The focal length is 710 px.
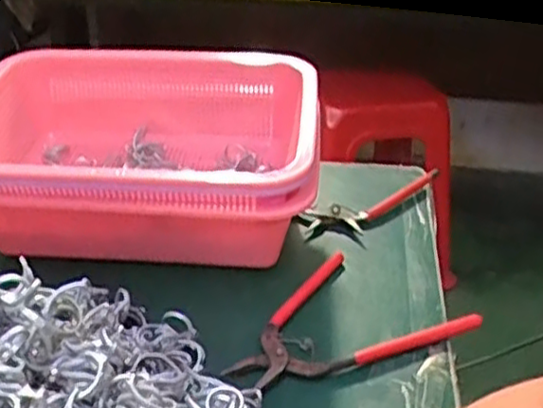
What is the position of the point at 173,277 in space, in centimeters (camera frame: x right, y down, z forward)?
(-6.9, 5.2, 50.1)

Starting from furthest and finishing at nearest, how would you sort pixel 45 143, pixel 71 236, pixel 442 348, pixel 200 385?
pixel 45 143 → pixel 71 236 → pixel 442 348 → pixel 200 385

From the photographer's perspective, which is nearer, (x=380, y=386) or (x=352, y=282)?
(x=380, y=386)

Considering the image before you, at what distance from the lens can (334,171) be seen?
641mm

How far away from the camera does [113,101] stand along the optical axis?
0.61 meters

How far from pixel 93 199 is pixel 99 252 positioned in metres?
0.06

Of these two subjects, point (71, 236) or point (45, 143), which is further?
point (45, 143)

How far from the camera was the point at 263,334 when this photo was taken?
17.64 inches

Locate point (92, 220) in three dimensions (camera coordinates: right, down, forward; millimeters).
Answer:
(-122, 11, 477)

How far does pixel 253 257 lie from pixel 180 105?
6.72 inches

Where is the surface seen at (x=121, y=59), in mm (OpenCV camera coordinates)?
(-127, -123, 598)

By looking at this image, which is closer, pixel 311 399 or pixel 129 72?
pixel 311 399

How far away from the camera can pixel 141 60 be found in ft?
1.97

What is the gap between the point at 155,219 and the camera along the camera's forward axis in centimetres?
46.8

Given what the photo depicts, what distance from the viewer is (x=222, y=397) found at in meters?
0.38

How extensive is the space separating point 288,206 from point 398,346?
4.46 inches

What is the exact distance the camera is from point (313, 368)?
42.1cm

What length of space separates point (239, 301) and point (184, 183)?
96 millimetres

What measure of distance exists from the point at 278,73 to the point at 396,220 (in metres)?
0.15

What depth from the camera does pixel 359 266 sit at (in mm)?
518

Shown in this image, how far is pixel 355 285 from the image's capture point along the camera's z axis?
0.50 metres

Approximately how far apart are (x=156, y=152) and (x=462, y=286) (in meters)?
1.14

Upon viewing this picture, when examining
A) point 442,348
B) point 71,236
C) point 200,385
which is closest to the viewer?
point 200,385
